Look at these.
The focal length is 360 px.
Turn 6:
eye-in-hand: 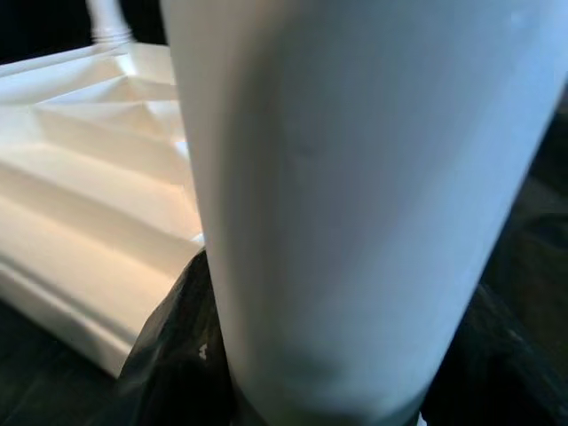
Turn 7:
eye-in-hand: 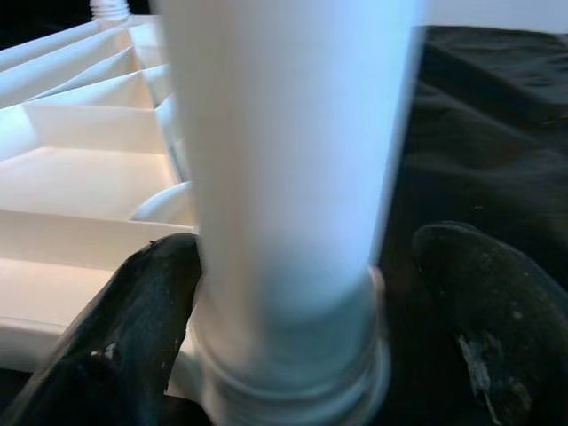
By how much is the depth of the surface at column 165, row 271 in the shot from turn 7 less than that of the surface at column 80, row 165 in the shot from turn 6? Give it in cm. 14.8 cm
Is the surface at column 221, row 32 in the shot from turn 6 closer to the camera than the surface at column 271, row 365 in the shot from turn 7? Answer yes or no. yes
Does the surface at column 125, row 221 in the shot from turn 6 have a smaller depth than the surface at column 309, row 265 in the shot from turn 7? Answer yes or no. no
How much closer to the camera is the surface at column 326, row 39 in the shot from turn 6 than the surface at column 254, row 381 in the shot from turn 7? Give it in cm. 4.0 cm
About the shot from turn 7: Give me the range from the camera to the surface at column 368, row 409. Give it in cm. approximately 8.4 cm
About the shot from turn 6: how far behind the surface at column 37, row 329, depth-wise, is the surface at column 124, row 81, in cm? approximately 17.9 cm
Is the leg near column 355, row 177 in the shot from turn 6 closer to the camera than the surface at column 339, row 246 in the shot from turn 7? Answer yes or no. yes
